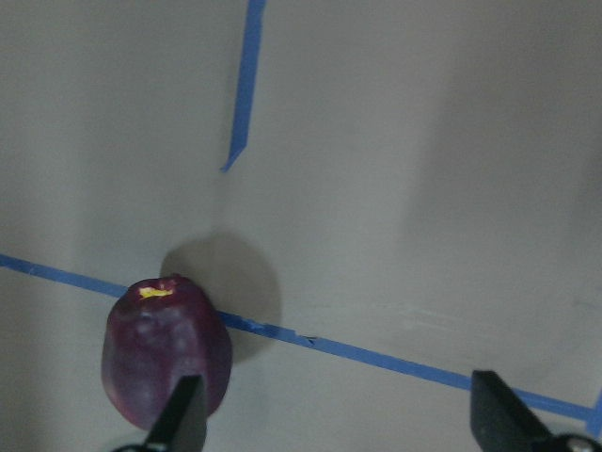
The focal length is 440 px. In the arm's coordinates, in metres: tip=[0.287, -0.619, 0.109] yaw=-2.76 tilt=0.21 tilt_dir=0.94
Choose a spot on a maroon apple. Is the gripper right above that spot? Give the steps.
Maroon apple: pixel (166, 334)
Spot straight below the gripper: (355, 283)
Error right in the image: about -0.106 m
Error up in the image: about -0.021 m
Image right, in the arm's axes = (cos(yaw), sin(yaw)) = (cos(-2.76), sin(-2.76)) = (-0.928, -0.372)
Image up, in the arm's axes = (-sin(yaw), cos(yaw)) = (0.372, -0.928)
Move = error right * image right + error up * image up = -0.106 * (-0.928, -0.372) + (-0.021) * (0.372, -0.928) = (0.091, 0.059) m
New position = tip + move = (0.287, -0.619) + (0.091, 0.059) = (0.378, -0.560) m
Length of the move = sqrt(0.091^2 + 0.059^2) = 0.108 m
Lined up (within 0.02 m)? 0.108 >= 0.02, so no
